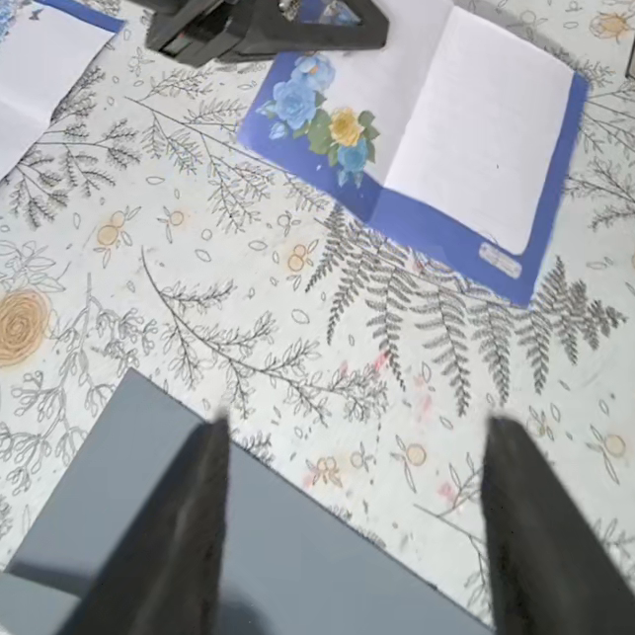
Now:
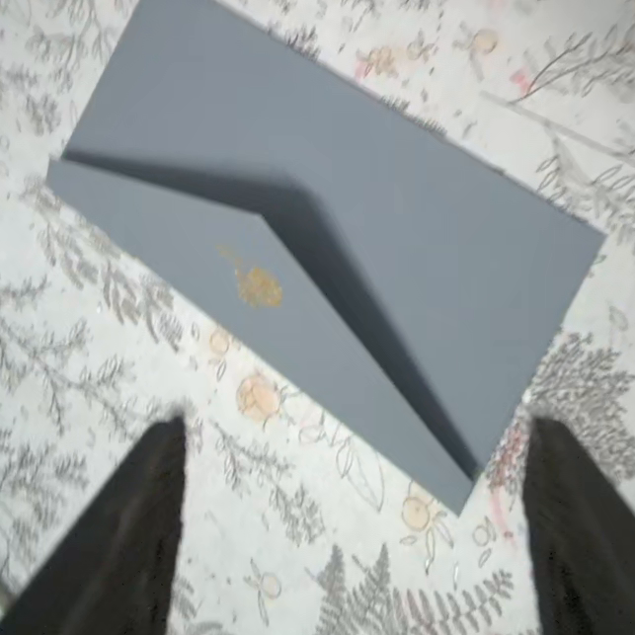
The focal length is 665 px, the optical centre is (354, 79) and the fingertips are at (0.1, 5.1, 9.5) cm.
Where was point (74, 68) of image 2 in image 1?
[34, 469]
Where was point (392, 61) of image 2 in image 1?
[337, 471]
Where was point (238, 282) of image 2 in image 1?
out of view
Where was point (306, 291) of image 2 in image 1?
out of view
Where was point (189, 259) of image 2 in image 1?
out of view
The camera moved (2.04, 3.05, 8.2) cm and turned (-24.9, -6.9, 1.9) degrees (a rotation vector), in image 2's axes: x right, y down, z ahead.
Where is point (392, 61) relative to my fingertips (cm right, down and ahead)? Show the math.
In image 1: (337, 471)
Lens distortion: small, but non-square pixels can throw off triangulation
Estimated depth ~ 26.9 cm
Right of the camera = (x - centre x) * depth / focal length = (392 - 354) * 26.9 / 665 = 1.5 cm
Down from the camera = (y - centre y) * depth / focal length = (61 - 79) * 26.9 / 665 = -0.7 cm
Offset = (right, down, depth) - fingertips = (1.5, -0.7, 26.9) - (0.1, 5.1, 9.5) = (1.4, -5.8, 17.4) cm
If I closed now, would that point be between the fingertips? no
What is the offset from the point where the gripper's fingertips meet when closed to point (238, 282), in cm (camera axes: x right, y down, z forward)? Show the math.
In image 1: out of view, so can't triangulate
Estimated depth ~ 26.7 cm
Right of the camera ~ -4.6 cm
Down from the camera ~ 7.6 cm
Offset = (right, down, depth) - fingertips = (-4.6, 7.6, 26.7) - (0.1, 5.1, 9.5) = (-4.7, 2.5, 17.2) cm
If I closed now, would that point be between the fingertips? no
